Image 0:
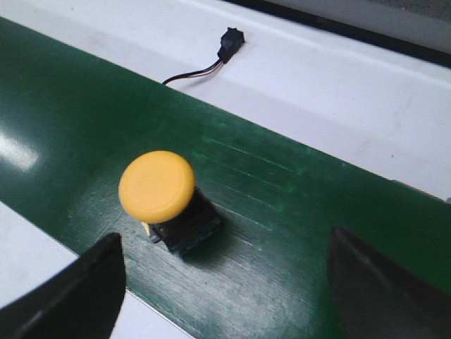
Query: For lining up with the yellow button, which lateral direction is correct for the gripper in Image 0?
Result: left
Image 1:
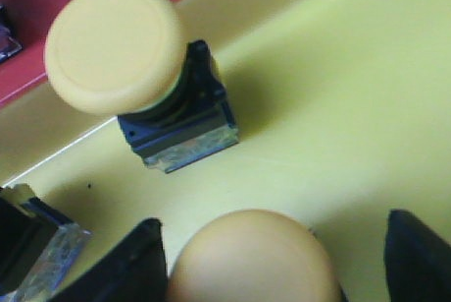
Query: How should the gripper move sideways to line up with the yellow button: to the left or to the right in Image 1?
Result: left
